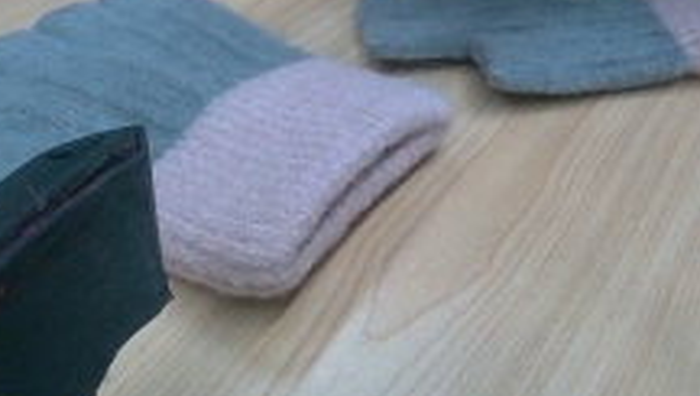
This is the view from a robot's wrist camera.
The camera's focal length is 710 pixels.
estimated 3D distance, the spot at x=691, y=225 to the spot at x=267, y=111 = 11.2 centimetres
the spot at x=192, y=342 z distance from camera = 16.1 centimetres
camera-to-spot at x=306, y=21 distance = 26.2 centimetres
the spot at x=636, y=30 observed depth = 22.2 centimetres
range to the spot at x=267, y=111 = 18.4 centimetres
